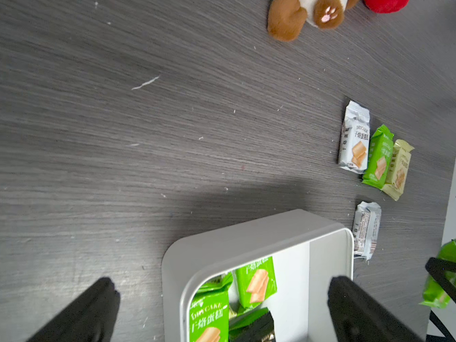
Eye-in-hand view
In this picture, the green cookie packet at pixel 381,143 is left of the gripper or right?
right
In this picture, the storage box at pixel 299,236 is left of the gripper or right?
right
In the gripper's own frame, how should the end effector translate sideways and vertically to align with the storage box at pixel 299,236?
74 mm to the right, then 55 mm down
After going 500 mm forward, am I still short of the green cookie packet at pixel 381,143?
no
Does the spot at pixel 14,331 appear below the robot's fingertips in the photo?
yes
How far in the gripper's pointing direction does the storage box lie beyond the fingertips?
approx. 89 mm
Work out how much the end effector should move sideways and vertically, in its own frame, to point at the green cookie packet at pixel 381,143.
238 mm to the right, then 34 mm down
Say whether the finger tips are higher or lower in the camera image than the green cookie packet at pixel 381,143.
lower
